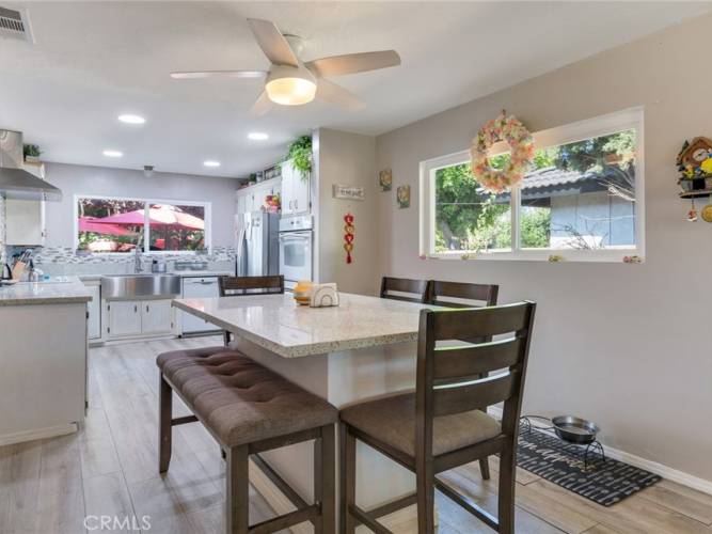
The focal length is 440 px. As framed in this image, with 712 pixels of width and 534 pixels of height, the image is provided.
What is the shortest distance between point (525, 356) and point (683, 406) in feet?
4.87

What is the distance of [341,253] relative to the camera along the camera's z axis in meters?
4.24

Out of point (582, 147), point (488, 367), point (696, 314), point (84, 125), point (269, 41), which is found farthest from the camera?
point (84, 125)

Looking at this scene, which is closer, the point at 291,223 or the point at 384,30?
the point at 384,30

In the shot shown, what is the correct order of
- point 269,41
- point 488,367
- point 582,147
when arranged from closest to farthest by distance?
point 488,367, point 269,41, point 582,147

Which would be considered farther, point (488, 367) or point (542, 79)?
point (542, 79)

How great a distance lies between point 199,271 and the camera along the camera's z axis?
6309 mm

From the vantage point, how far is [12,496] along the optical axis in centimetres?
206

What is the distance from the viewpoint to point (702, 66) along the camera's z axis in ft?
7.13

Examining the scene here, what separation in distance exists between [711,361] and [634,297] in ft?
1.50

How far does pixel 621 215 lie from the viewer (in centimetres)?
259

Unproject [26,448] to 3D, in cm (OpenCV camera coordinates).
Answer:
(-196, 107, 260)

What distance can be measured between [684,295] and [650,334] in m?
0.27

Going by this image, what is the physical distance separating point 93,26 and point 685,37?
308cm

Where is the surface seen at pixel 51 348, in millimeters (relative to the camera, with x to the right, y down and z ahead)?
(-1946, 522, 2802)

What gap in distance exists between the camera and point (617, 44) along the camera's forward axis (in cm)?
247

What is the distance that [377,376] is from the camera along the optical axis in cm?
167

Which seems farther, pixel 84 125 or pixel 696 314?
pixel 84 125

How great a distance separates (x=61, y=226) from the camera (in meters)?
5.76

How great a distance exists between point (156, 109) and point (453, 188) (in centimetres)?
256

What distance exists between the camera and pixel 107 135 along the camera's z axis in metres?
4.37

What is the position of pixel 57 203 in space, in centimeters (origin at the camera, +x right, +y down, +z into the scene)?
(-391, -83, 574)

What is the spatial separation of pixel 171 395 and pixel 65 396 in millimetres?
1114
